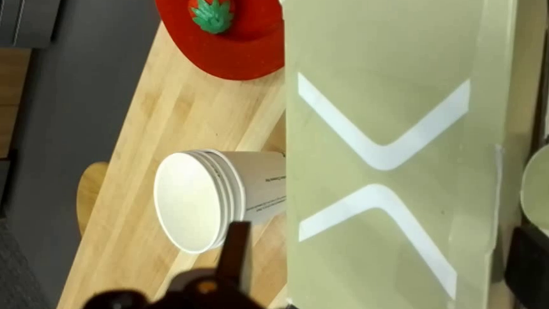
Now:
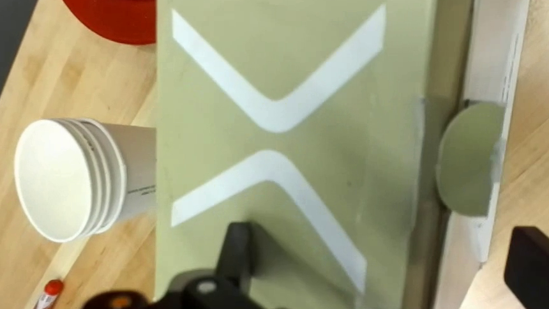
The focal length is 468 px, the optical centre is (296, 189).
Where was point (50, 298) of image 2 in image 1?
hidden
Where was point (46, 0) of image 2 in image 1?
[160, 44]
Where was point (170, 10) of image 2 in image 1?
[296, 73]
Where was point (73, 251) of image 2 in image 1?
[189, 260]
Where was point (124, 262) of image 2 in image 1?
hidden
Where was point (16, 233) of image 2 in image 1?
[139, 245]
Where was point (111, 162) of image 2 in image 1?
[233, 185]
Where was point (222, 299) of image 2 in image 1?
on the gripper
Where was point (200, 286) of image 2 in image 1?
on the gripper
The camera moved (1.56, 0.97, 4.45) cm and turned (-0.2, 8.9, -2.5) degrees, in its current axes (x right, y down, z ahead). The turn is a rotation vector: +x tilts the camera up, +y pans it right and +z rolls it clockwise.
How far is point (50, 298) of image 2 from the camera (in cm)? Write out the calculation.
Same point in image 1: hidden, so can't triangulate
Depth: about 51.2 cm
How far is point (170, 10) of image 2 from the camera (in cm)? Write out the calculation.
Same point in image 1: (296, 73)
Lens distortion: small
Corrected for the turn = (296, 73) rotated by (0.2, -8.9, 2.5) degrees = (228, 68)
Shift in x = 228 - 170 = 58 px
Pixels from centre = 228 - 296 = -68 px
Depth = (focal length * move right - pixels from centre * move ahead) / shift = (468 * 1.56 - (-68) * 4.45) / 58 = (730.08 - (-302.6)) / 58 = 1032.68 / 58 = 17.8 cm
